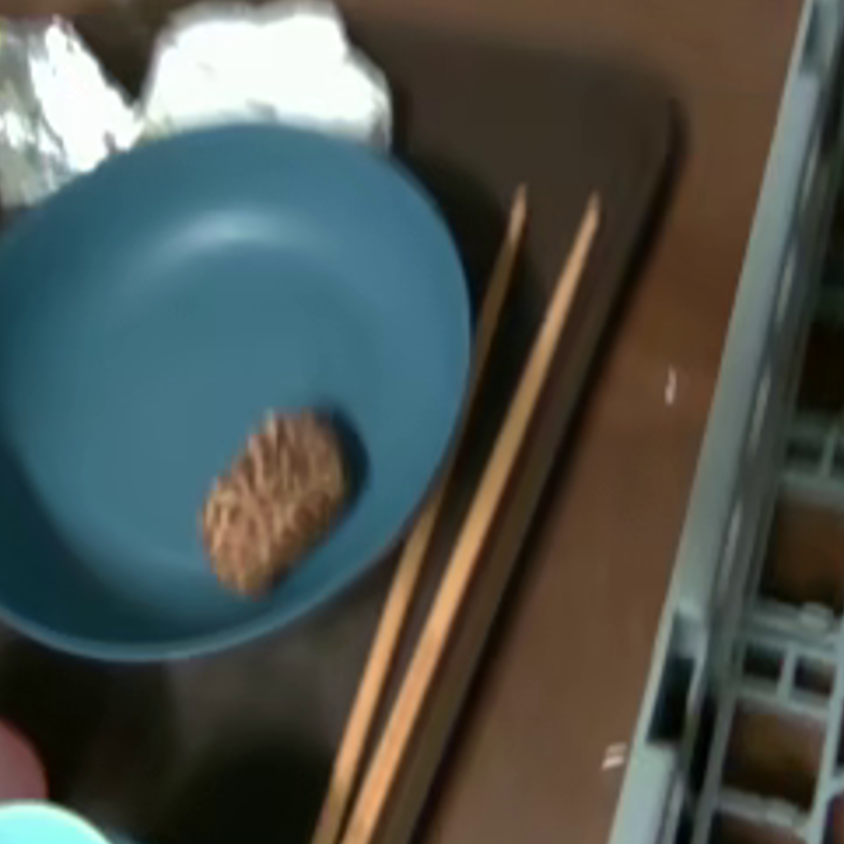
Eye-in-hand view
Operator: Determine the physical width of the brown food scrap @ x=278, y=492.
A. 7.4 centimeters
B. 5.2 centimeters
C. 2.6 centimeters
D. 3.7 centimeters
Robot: D
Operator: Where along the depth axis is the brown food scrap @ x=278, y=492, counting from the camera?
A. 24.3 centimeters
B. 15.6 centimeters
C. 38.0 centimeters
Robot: C
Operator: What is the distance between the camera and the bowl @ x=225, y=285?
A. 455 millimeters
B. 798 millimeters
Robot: A
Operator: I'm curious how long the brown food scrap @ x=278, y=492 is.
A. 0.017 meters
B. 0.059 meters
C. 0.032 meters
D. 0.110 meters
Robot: B
